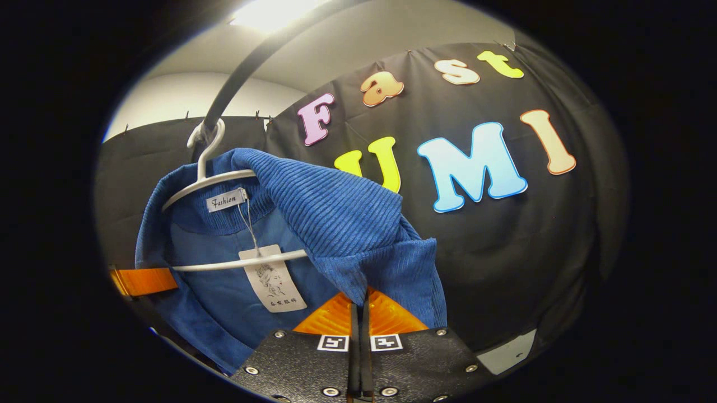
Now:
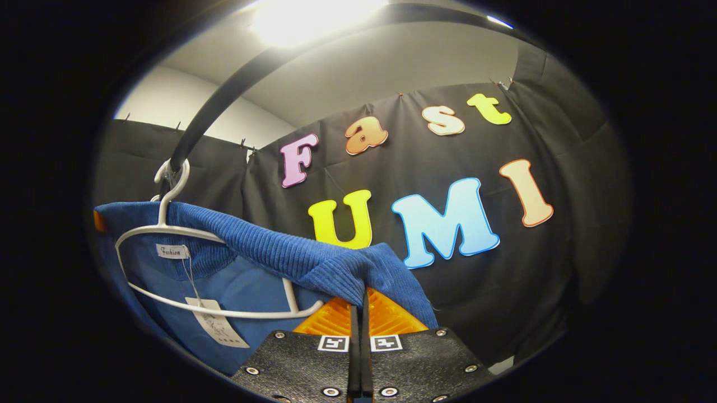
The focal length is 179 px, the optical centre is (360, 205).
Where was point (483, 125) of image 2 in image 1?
[497, 77]
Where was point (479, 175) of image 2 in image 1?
[501, 120]
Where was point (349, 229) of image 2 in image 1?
[377, 176]
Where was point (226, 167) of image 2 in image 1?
[245, 140]
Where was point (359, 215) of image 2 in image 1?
[385, 161]
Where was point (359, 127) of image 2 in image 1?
[374, 82]
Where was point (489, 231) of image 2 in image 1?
[517, 174]
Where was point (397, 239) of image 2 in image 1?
[425, 182]
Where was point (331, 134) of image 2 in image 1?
[346, 90]
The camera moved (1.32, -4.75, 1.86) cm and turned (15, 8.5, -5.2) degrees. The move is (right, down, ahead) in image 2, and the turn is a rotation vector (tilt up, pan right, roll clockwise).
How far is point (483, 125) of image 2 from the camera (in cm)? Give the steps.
Match in image 1: (497, 77)
Lens distortion: too large to triangulate
Depth by eye ~ 61.5 cm
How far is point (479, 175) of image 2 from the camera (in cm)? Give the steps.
Match in image 1: (501, 120)
Lens distortion: too large to triangulate
Depth by eye ~ 58.1 cm
